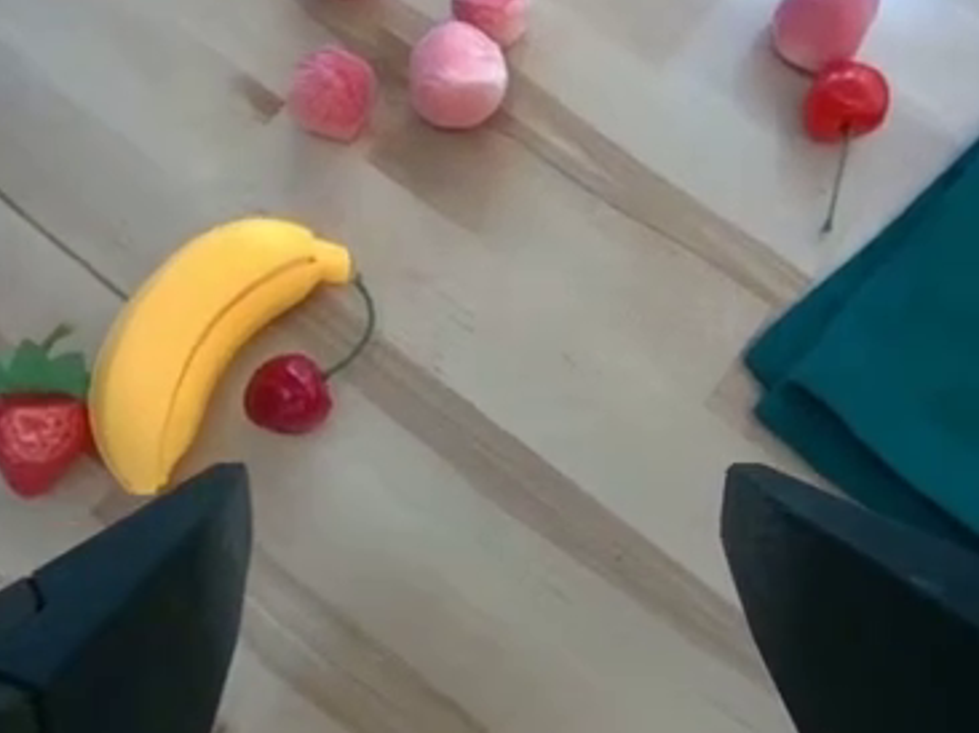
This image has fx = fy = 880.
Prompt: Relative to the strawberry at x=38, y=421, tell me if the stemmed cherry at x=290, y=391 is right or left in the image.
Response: right

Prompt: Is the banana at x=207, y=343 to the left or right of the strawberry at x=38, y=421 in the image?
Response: right

